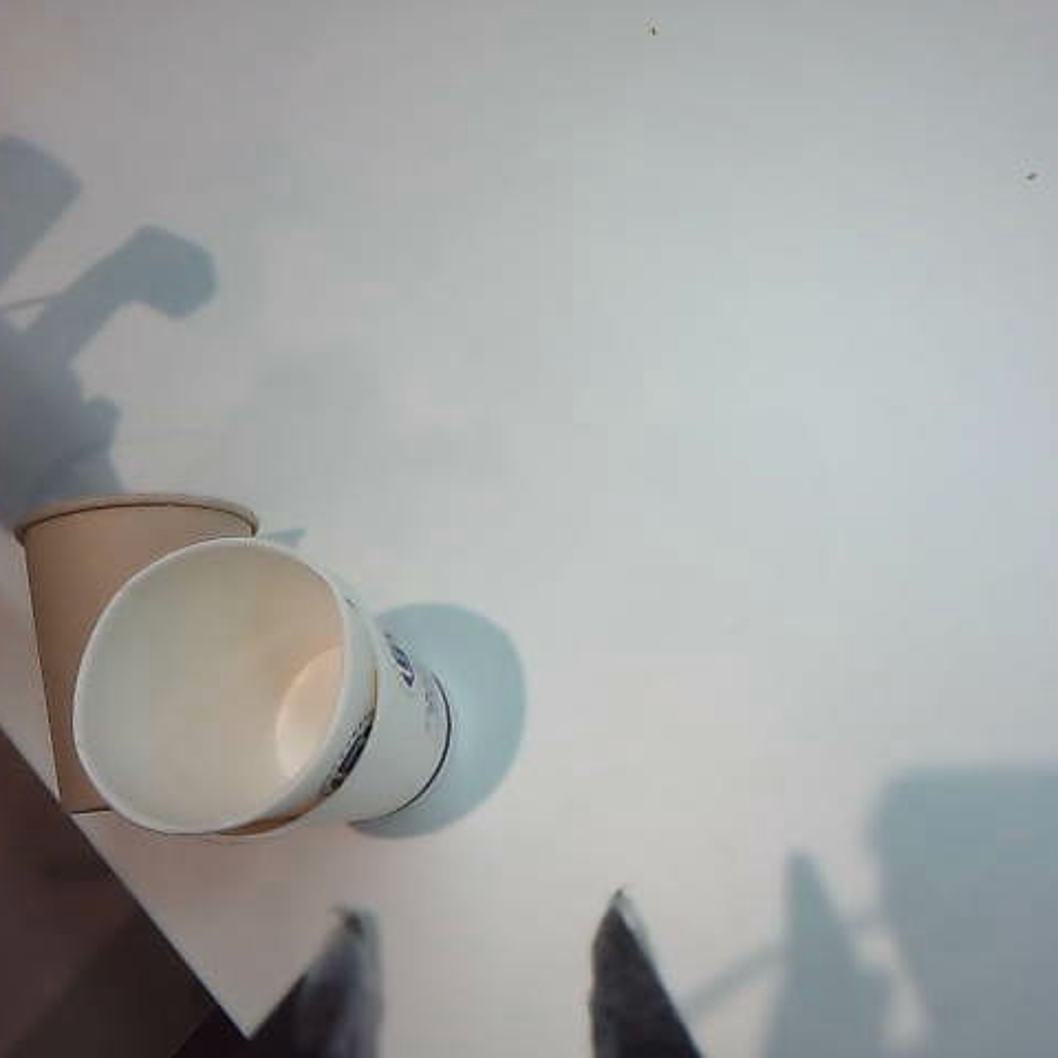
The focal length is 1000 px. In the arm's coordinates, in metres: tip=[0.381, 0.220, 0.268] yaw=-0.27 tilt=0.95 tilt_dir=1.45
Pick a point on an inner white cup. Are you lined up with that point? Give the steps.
Inner white cup: pixel (228, 677)
Spot straight below the gripper: (713, 929)
Offset right in the image ~ -0.147 m
Offset up in the image ~ 0.070 m
Image right, in the arm's axes = (cos(yaw), sin(yaw)) = (cos(-0.27), sin(-0.27)) = (0.964, -0.267)
Image up, in the arm's axes = (-sin(yaw), cos(yaw)) = (0.267, 0.964)
Move = offset right * image right + offset up * image up = -0.147 * (0.964, -0.267) + 0.070 * (0.267, 0.964) = (-0.123, 0.107) m
Goal = tip + move = (0.381, 0.220) + (-0.123, 0.107) = (0.258, 0.327) m
Length of the move = sqrt((-0.123)**2 + 0.107**2) = 0.163 m
Lined up (within 0.02 m)? 0.163 >= 0.02, so no
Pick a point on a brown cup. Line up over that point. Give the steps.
Brown cup: pixel (84, 545)
Spot straight below the gripper: (713, 929)
Offset right in the image ~ -0.187 m
Offset up in the image ~ 0.107 m
Image right, in the arm's axes = (cos(yaw), sin(yaw)) = (cos(-0.27), sin(-0.27)) = (0.964, -0.267)
Image up, in the arm's axes = (-sin(yaw), cos(yaw)) = (0.267, 0.964)
Move = offset right * image right + offset up * image up = -0.187 * (0.964, -0.267) + 0.107 * (0.267, 0.964) = (-0.152, 0.153) m
Goal = tip + move = (0.381, 0.220) + (-0.152, 0.153) = (0.229, 0.373) m
Length of the move = sqrt((-0.152)**2 + 0.153**2) = 0.216 m
Lined up before the move (within 0.02 m)? 0.216 >= 0.02, so no
